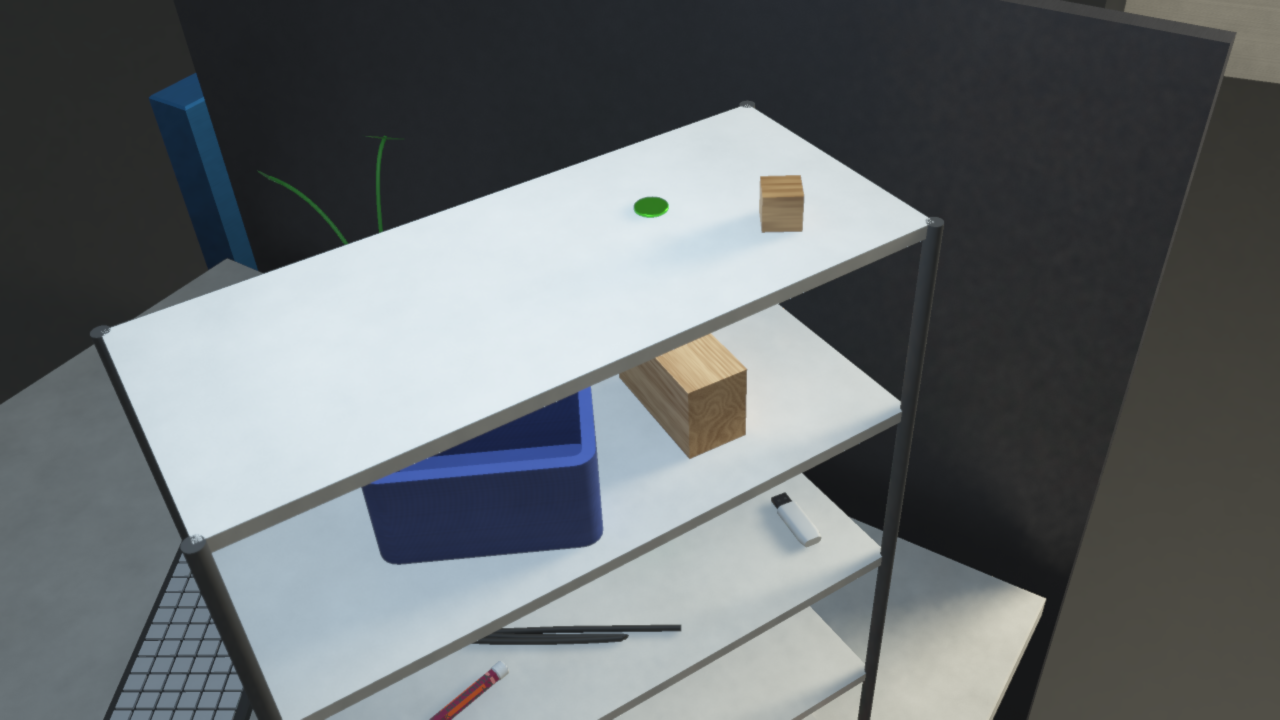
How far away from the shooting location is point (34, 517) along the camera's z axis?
124.9cm

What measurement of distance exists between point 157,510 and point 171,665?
231 millimetres

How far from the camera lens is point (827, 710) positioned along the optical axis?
1023 mm

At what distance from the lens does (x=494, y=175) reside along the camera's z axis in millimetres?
1281

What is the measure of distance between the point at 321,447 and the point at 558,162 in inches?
29.55

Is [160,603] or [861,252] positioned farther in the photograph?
[160,603]

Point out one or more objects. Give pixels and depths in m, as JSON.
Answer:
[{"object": "block", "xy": [781, 203], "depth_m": 0.609}, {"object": "coin", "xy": [651, 207], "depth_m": 0.642}]

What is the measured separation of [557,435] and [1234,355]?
2133 mm

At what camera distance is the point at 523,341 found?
0.558 m

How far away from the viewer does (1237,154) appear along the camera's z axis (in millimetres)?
3002

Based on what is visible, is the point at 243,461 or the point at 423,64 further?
the point at 423,64

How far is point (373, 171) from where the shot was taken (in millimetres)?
1402

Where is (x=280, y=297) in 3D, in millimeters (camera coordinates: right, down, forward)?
(-186, -32, 595)

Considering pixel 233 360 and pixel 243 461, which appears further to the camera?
pixel 233 360

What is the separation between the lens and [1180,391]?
231.1 centimetres

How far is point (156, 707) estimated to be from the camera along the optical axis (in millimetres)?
1036

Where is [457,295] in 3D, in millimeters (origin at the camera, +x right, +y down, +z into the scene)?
(-94, -33, 589)

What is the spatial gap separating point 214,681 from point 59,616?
21.0 cm
